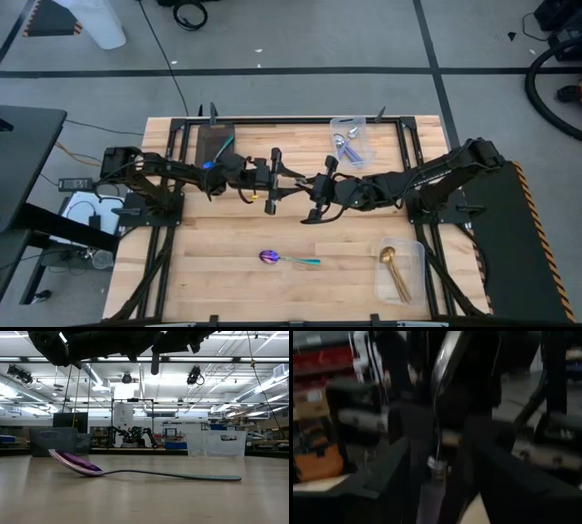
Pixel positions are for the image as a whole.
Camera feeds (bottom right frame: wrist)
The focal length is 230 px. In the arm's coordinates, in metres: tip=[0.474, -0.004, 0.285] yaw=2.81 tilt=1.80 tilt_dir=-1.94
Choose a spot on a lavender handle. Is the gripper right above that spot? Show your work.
Lavender handle: at (430, 496)
Where the gripper would land: (452, 497)
Gap right in the picture ~ -0.010 m
Gap up in the picture ~ 0.002 m
Picture right, in the arm's axes = (cos(yaw), sin(yaw)) = (cos(2.81), sin(2.81)) = (-0.946, 0.326)
Picture up, in the arm's axes = (-sin(yaw), cos(yaw)) = (-0.326, -0.946)
Move = gap right * picture right + gap up * picture up = -0.010 * (-0.946, 0.326) + 0.002 * (-0.326, -0.946) = (0.009, -0.005) m
New position = tip + move = (0.474, -0.004) + (0.009, -0.005) = (0.483, -0.009) m
Length of the move = sqrt(0.009**2 + (-0.005)**2) = 0.010 m
Lined up (within 0.02 m)? 0.010 < 0.02, so yes
